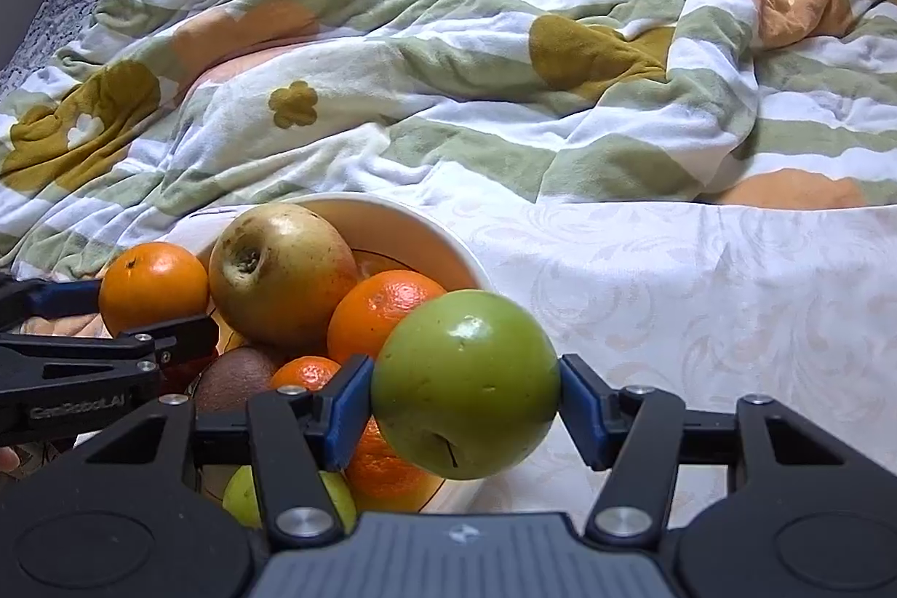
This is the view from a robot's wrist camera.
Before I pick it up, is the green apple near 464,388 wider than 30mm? Yes
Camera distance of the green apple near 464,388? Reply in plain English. Looks like 116mm.
